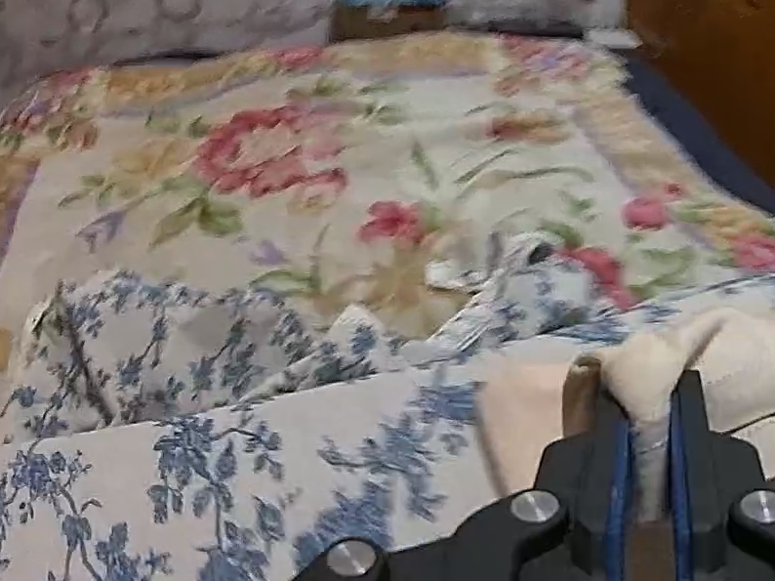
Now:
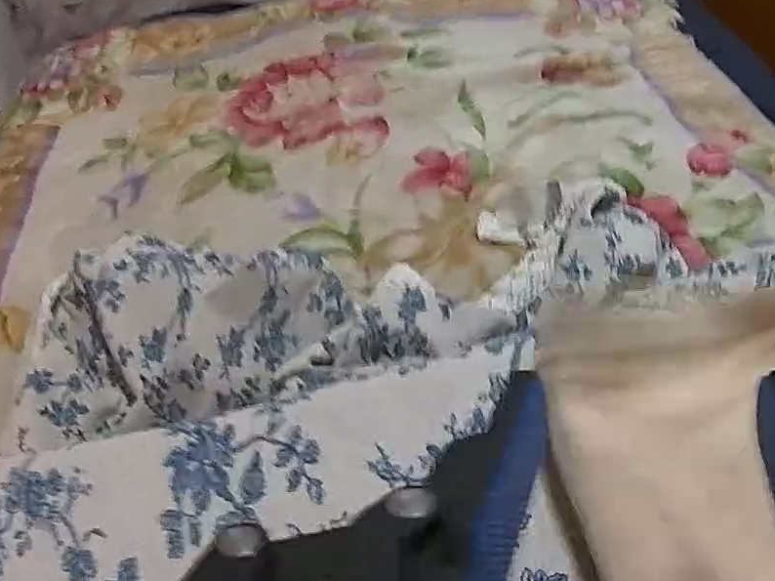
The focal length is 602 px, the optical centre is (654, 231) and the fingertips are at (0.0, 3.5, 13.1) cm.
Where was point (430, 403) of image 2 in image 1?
[378, 406]
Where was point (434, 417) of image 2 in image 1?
[375, 417]
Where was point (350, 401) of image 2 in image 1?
[310, 403]
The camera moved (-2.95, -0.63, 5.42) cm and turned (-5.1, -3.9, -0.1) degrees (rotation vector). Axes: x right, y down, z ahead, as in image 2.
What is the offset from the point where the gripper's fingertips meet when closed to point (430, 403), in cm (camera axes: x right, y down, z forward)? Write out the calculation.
Match in image 1: (378, 406)
Lens distortion: too large to triangulate
Estimated depth ~ 20.4 cm
Right of the camera ~ -8.2 cm
Down from the camera ~ 6.3 cm
Offset = (right, down, depth) - fingertips = (-8.2, 6.3, 20.4) - (0.0, 3.5, 13.1) = (-8.2, 2.8, 7.3) cm
Between the fingers? no
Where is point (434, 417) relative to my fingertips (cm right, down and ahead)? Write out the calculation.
Match in image 1: (375, 417)
Lens distortion: too large to triangulate
Estimated depth ~ 20.0 cm
Right of the camera ~ -8.0 cm
Down from the camera ~ 6.7 cm
Offset = (right, down, depth) - fingertips = (-8.0, 6.7, 20.0) - (0.0, 3.5, 13.1) = (-8.0, 3.2, 6.9) cm
Between the fingers? no
